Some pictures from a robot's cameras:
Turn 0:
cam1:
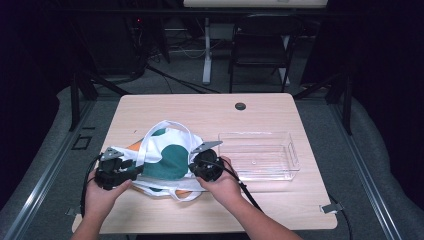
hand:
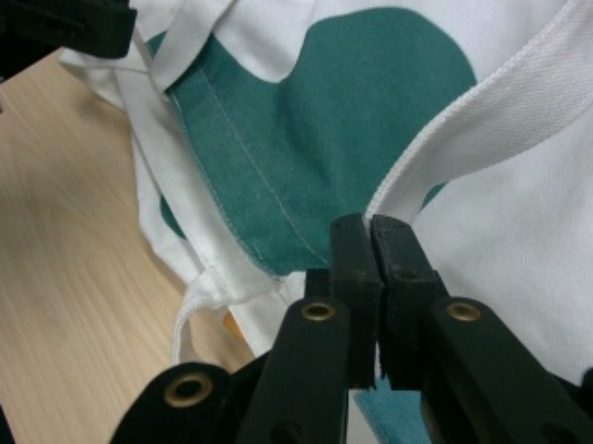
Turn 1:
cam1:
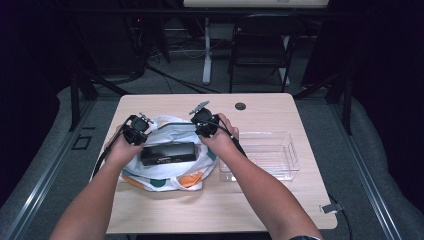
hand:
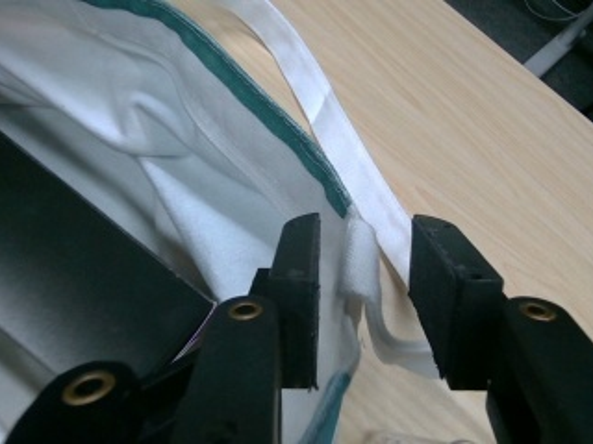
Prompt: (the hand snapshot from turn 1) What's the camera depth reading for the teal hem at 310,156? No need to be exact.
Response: 12 cm.

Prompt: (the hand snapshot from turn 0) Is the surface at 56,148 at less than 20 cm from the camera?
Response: No.

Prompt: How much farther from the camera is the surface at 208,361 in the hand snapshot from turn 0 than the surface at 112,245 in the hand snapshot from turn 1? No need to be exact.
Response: 5 cm.

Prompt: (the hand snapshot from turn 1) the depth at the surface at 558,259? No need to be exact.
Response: 25 cm.

